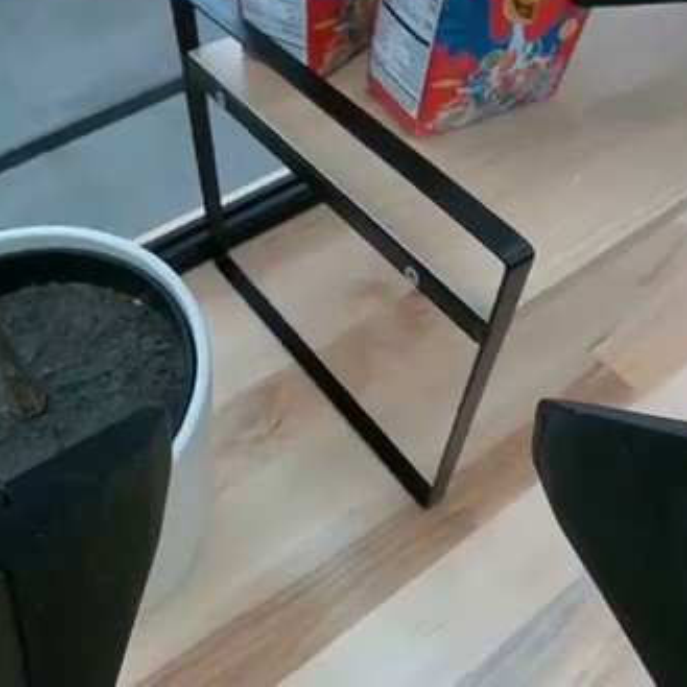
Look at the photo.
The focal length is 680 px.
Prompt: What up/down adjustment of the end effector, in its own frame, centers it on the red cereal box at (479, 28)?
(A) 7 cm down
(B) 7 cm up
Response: (B) 7 cm up

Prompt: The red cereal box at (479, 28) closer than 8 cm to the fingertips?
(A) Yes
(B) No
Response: (B) No

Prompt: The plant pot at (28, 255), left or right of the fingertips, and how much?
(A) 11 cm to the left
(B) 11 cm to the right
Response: (A) 11 cm to the left

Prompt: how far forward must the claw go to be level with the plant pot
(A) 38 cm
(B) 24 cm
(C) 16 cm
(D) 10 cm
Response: (C) 16 cm

